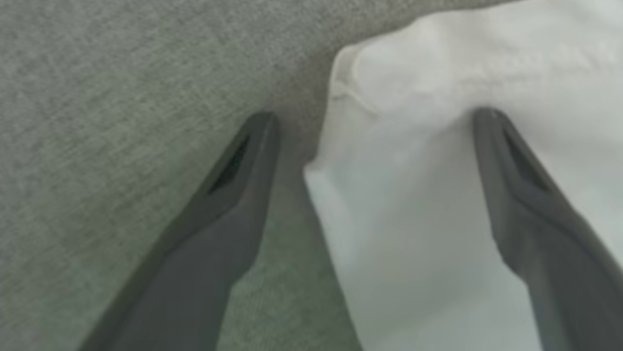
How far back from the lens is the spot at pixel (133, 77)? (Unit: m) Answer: 0.102
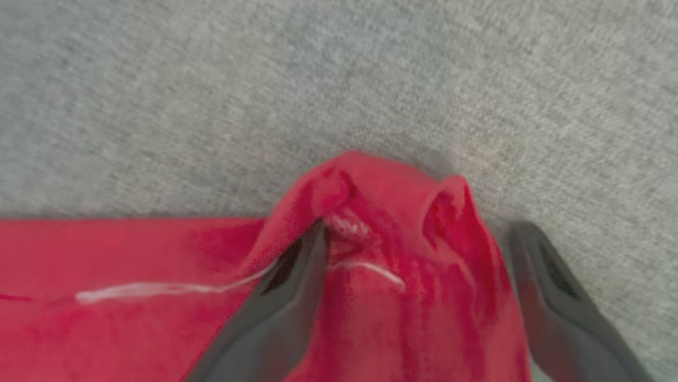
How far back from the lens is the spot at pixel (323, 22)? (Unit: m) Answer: 0.081
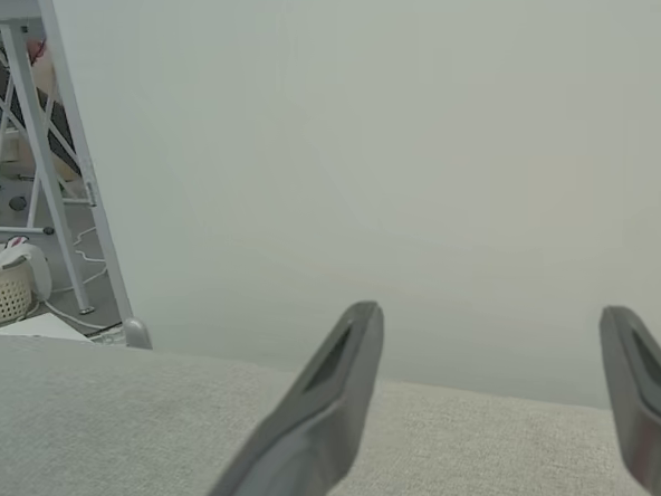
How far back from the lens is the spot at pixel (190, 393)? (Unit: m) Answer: 0.450
